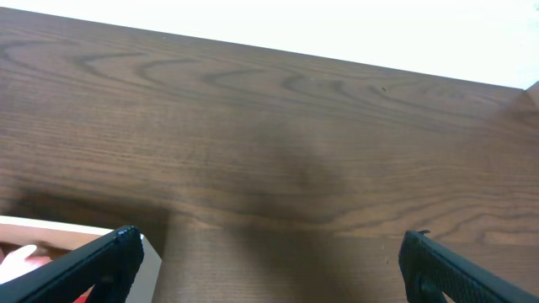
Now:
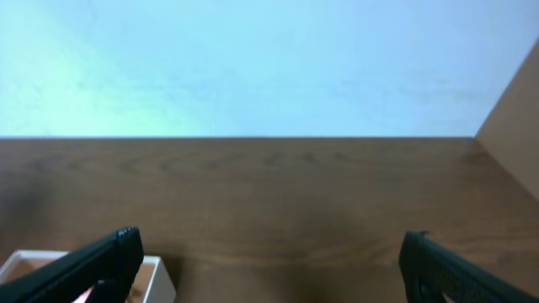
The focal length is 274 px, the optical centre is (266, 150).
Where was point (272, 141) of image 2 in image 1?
[289, 59]
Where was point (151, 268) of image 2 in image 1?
hidden
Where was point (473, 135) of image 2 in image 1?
[525, 89]
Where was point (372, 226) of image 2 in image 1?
[410, 189]
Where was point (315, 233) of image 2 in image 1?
[343, 191]
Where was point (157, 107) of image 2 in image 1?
out of view
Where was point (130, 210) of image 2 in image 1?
[91, 134]
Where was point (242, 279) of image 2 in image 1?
[251, 246]
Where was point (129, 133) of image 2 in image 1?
[87, 16]
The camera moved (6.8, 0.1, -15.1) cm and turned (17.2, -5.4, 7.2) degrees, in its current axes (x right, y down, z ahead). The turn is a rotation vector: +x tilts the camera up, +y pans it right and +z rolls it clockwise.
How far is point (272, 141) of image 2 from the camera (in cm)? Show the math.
Match in image 1: (289, 59)
Lens distortion: small
Corrected for the turn = (289, 59) rotated by (-17.2, 5.4, -7.2) degrees = (307, 140)
Disparity in x = 307 - 272 = 35 px
Pixels from centre = 307 - 266 = 41 px
Depth = (focal length * move right - pixels from centre * move ahead) / disparity = (274 * 6.8 - 41 * (-15.1)) / 35 = (1863.2 - (-619.1)) / 35 = 2482.3 / 35 = 70.9 cm
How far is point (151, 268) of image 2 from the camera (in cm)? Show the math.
Match in image 1: hidden, so can't triangulate
Depth by eye ~ 34.3 cm
